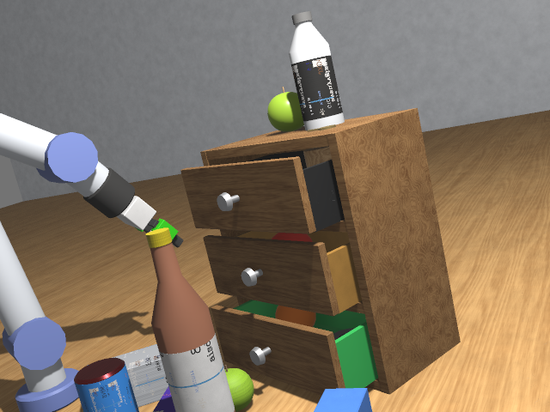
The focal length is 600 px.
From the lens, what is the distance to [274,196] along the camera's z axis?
80.1cm

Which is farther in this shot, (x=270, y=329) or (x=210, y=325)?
(x=270, y=329)

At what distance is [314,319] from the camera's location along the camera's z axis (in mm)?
1048

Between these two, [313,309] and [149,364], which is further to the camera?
[149,364]

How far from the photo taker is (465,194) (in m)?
1.897

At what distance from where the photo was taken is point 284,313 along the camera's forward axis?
103.2 centimetres

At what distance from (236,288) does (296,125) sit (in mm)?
284

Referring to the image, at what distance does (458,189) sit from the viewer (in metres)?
1.991

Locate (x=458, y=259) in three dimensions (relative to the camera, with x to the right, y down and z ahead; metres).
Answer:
(0.402, 0.118, 1.310)

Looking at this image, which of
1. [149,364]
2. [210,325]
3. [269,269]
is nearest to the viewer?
[210,325]

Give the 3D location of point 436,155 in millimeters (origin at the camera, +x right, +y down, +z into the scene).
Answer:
(753, -234, 2781)

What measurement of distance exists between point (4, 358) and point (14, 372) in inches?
4.93

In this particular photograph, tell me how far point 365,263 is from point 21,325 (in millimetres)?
599

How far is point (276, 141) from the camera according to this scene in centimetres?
86.7

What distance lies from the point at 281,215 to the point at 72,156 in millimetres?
425

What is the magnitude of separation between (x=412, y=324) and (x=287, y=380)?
0.662ft

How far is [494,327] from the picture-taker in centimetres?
95.6

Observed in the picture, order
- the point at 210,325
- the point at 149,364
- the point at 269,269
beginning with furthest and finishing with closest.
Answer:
the point at 149,364 > the point at 269,269 > the point at 210,325

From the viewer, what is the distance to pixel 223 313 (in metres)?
0.978

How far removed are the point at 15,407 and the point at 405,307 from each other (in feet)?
2.377

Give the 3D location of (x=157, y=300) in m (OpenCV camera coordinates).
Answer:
(-0.149, 0.121, 0.761)

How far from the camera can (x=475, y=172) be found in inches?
86.84
